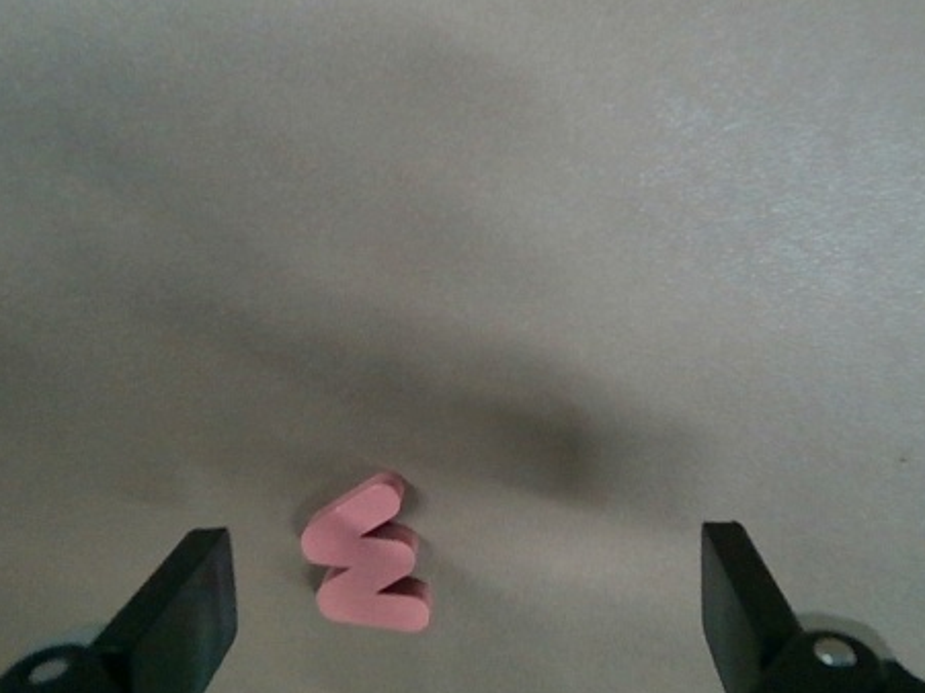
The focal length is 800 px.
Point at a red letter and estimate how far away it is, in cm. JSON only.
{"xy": [370, 558], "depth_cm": 17.9}
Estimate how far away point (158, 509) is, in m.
0.182
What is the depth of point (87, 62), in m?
0.170
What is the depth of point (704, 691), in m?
0.190
